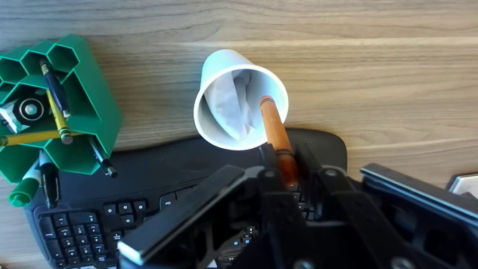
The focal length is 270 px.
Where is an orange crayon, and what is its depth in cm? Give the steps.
Pixel: (274, 124)
Opposite edges: (269, 144), (288, 137)
Size in pixels = √((288 − 269)² + (144 − 137)²) = 20 px
Real size ≈ 1.4 cm
Depth = focal length × real size ÷ size in pixels = 270 × 1.4 ÷ 20 = 18.9 cm
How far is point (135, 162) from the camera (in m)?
0.364
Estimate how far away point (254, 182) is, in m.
0.125
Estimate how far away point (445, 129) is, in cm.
44.8
